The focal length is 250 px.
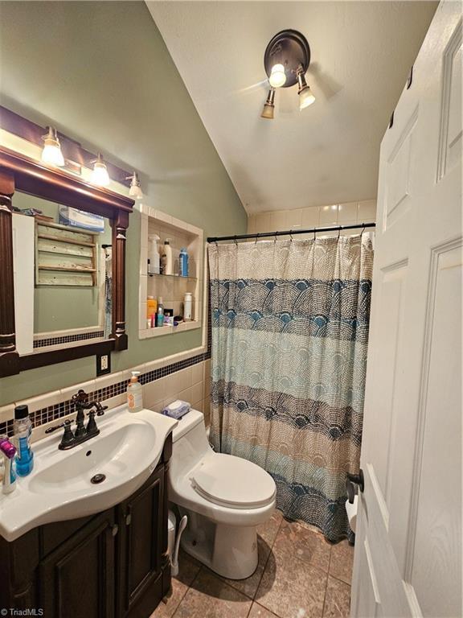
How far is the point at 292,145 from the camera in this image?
171 centimetres

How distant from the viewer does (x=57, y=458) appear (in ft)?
3.17

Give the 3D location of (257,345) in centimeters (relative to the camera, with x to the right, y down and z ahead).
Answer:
(19, 27, 183)

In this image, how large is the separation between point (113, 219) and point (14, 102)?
51cm

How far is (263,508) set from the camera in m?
1.26

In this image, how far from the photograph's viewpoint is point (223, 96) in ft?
4.99

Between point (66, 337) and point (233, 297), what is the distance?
43.9 inches

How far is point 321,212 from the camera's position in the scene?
216 centimetres

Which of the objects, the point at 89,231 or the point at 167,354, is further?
the point at 167,354

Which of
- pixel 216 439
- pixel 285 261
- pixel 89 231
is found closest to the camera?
pixel 89 231

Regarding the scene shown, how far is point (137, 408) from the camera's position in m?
1.35

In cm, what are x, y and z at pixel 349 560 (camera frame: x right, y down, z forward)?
(69, 146, 145)

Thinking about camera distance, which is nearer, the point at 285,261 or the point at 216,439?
the point at 285,261

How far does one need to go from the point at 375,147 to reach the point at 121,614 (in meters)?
2.71

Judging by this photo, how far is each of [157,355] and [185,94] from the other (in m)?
1.63

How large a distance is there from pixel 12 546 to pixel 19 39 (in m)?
1.64

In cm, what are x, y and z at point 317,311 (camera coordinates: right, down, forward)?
(55, 2, 161)

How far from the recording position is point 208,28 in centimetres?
125

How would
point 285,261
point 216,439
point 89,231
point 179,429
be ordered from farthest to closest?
point 216,439 → point 285,261 → point 179,429 → point 89,231

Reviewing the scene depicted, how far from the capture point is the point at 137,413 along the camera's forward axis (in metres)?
1.34

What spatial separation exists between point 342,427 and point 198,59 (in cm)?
232

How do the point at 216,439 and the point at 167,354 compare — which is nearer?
the point at 167,354

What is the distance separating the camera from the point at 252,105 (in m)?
1.51
